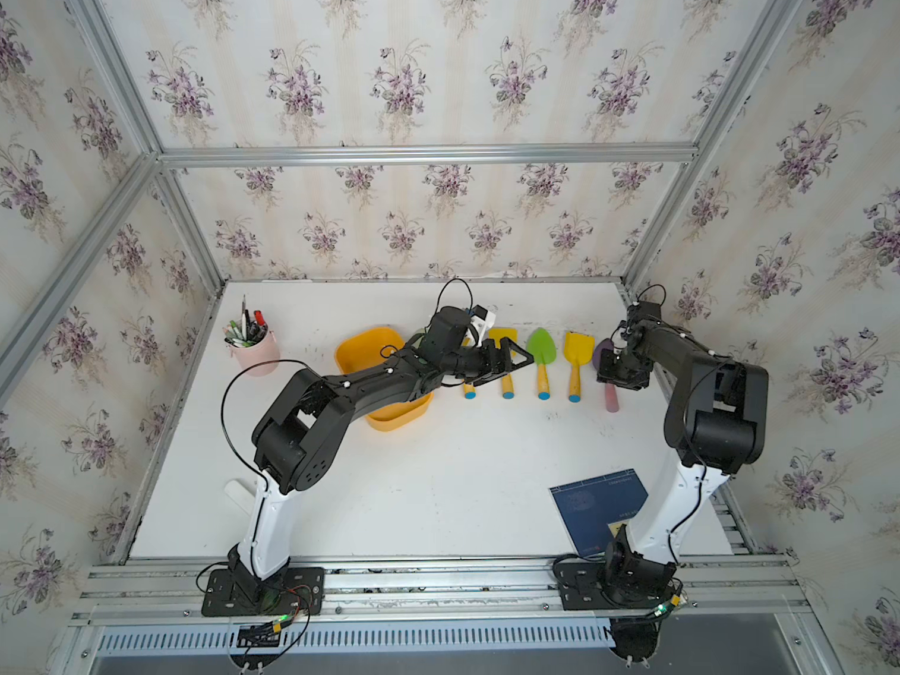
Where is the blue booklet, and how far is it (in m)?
(585, 508), 0.835 m
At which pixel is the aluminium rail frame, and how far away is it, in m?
(448, 610), 0.739 m
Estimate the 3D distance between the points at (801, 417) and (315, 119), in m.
1.096
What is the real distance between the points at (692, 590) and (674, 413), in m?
0.430
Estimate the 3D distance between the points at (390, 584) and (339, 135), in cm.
90.2
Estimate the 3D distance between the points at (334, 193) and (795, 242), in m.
0.941
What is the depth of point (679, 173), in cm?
101.3
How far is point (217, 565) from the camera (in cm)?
74.1
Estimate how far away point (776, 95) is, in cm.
79.8
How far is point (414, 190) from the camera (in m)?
1.067
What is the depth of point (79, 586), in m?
0.749
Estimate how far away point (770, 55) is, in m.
0.802
